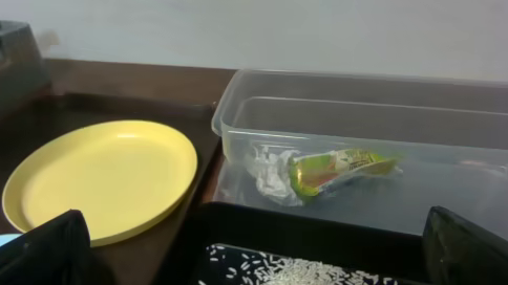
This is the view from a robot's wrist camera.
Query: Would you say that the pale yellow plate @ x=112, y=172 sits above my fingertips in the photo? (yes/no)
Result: Yes.
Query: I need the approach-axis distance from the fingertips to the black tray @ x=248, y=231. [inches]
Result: 5.6 inches.
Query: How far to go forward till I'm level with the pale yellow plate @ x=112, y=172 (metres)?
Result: 0.235 metres.
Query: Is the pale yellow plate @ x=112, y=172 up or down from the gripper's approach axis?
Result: Down.
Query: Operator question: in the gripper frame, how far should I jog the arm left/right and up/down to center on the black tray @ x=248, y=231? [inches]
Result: Left: 0.1 inches, down: 5.1 inches.
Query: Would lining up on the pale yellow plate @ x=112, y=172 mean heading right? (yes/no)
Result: No.
